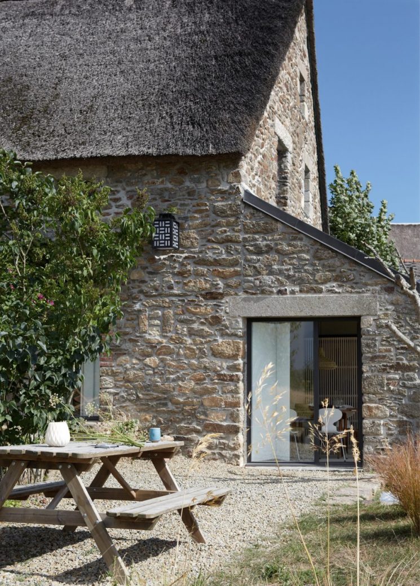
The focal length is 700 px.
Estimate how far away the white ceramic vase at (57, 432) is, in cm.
404.7
